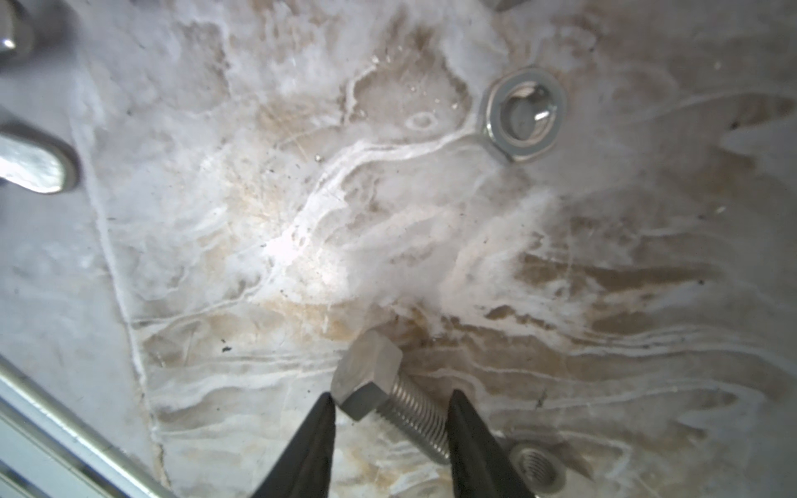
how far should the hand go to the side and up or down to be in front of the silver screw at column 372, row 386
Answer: 0.006 metres left and 0.019 metres up
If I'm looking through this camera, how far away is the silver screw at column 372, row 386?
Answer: 0.080 metres
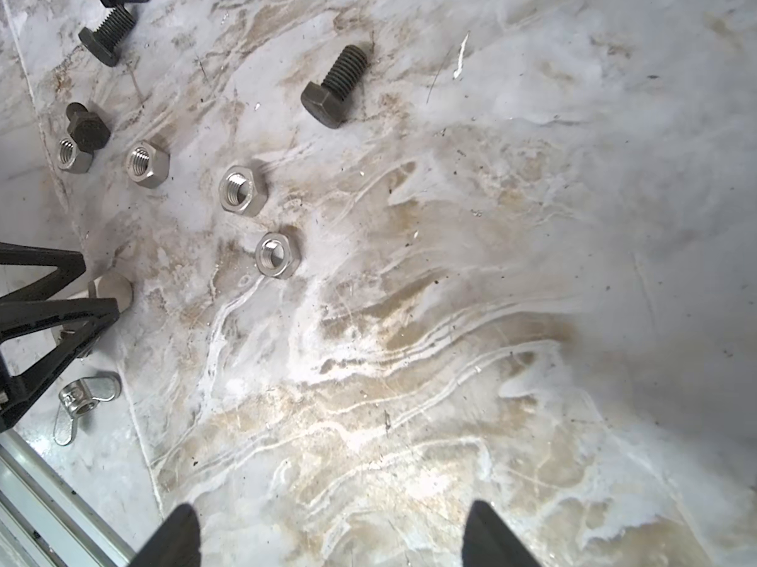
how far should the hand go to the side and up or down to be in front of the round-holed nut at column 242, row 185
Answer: 0.053 metres left and 0.027 metres up
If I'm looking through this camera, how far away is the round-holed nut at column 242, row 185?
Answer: 0.239 metres
